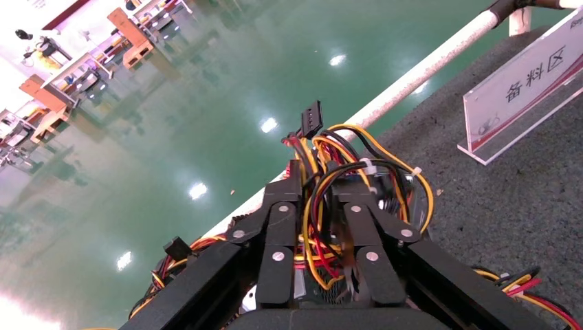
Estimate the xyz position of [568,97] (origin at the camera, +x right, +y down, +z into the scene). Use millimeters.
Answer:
(343, -88, 371)

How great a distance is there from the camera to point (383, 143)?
0.468m

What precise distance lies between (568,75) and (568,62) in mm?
25

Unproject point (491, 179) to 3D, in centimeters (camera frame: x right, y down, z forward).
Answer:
(23.6, 1.3, 35.4)

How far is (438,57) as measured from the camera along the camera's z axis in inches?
16.80

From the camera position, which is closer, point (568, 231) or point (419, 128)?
point (568, 231)

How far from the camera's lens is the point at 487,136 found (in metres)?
0.379

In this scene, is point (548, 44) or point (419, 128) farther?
point (419, 128)

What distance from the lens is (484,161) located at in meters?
0.371

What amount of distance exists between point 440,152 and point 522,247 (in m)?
0.153

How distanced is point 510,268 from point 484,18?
1.145 ft

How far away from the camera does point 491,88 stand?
1.084 feet

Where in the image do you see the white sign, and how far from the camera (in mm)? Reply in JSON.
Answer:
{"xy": [523, 96], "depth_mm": 362}

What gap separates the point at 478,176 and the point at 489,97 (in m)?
0.094

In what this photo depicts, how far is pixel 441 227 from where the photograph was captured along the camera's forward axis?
1.139 feet

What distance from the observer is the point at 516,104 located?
0.366 metres

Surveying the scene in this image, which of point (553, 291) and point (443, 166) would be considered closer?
point (553, 291)

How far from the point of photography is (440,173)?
1.280 ft
